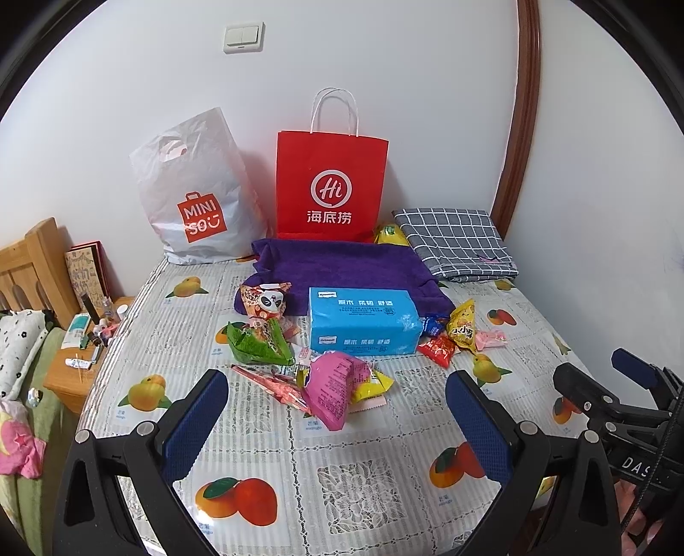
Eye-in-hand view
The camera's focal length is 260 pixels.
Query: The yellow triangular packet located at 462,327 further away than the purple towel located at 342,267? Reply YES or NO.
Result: NO
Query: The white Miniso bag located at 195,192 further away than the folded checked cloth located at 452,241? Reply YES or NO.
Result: NO
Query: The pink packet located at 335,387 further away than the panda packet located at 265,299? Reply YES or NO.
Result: NO
